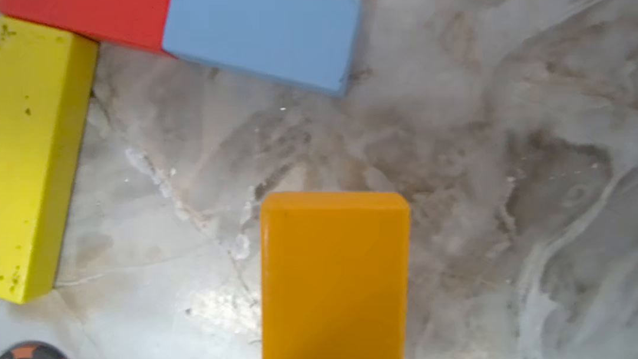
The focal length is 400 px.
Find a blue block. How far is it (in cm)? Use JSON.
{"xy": [267, 26], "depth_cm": 12.4}
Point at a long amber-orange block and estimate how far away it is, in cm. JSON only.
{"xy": [335, 238], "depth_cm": 7.6}
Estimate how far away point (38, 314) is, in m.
0.151
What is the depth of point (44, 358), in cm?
14.9
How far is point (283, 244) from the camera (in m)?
0.076
